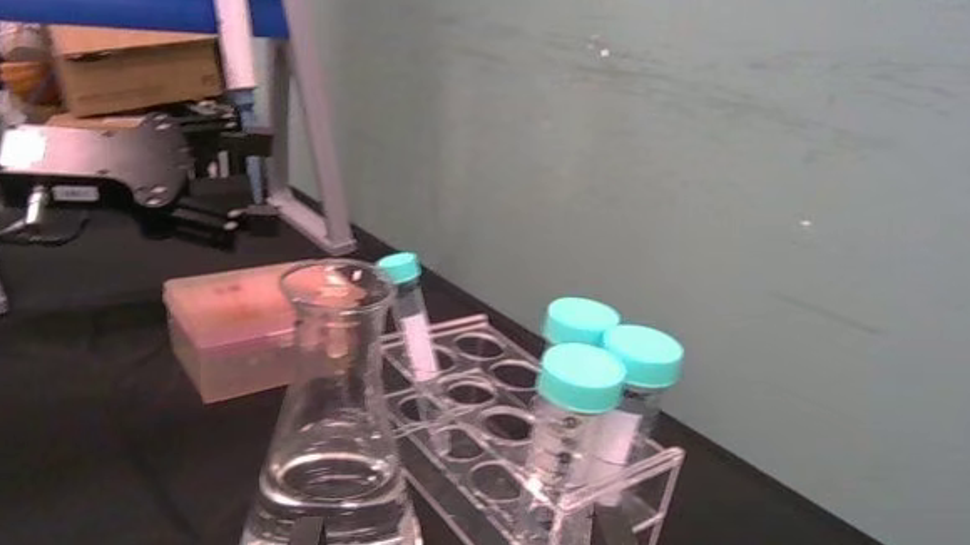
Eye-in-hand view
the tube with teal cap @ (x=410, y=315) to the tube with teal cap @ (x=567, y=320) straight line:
90 millimeters.
